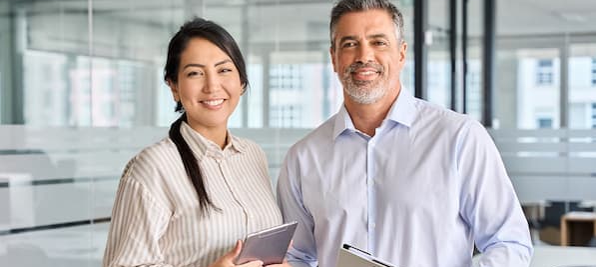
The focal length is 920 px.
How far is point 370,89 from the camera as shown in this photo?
2.35 m

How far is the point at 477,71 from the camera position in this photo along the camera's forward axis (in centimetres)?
880

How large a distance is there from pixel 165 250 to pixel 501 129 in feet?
22.9

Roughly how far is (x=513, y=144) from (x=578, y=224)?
40.0 inches

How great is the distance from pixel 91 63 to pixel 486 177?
2313 millimetres

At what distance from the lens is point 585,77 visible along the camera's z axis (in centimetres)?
839

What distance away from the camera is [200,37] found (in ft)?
7.65

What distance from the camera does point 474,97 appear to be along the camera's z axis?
8.80 metres

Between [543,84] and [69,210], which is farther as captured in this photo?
[543,84]

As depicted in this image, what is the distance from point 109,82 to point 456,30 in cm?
480

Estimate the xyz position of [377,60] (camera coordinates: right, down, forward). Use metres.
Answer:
(0.20, -0.19, 2.35)

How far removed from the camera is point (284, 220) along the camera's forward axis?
2.57m

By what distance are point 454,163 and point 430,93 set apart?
5432mm

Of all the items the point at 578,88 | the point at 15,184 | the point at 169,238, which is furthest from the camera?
the point at 578,88

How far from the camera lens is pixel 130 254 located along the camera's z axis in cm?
216

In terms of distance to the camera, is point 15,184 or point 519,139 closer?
point 15,184

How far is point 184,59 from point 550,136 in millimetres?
6806

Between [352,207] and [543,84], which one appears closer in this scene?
[352,207]

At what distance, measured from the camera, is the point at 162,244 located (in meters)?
2.22

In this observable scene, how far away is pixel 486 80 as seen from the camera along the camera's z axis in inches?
347

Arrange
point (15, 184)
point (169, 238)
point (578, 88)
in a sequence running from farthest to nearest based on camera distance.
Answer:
1. point (578, 88)
2. point (15, 184)
3. point (169, 238)

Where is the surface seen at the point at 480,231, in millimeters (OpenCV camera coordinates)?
(466, 249, 2341)

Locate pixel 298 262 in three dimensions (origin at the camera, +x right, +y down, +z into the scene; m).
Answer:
(0.00, 0.36, 2.58)
